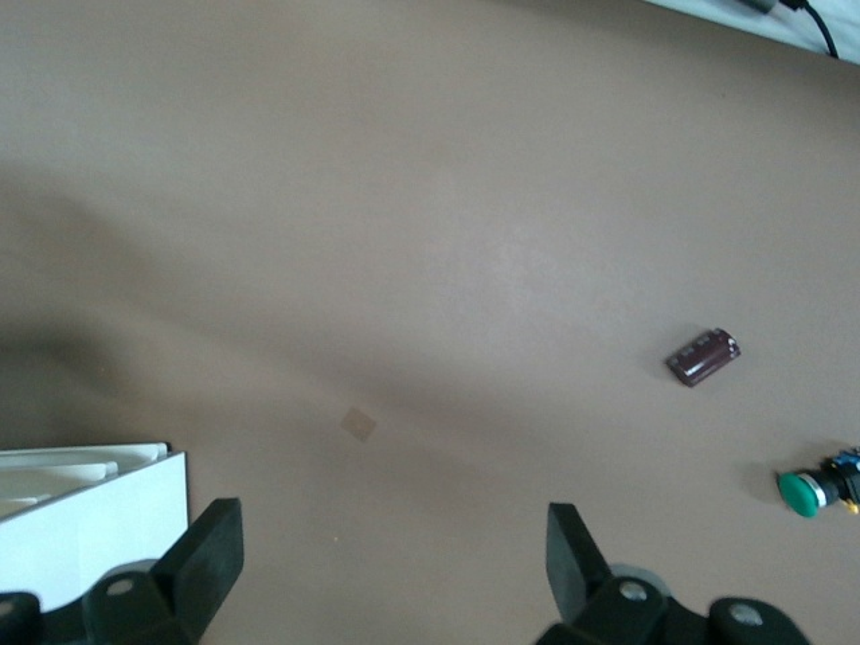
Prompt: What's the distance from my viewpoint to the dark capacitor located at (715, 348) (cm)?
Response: 44.2 cm.

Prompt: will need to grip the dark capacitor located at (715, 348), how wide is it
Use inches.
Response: 1.2 in.

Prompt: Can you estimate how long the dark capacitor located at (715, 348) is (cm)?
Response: 5.4 cm.

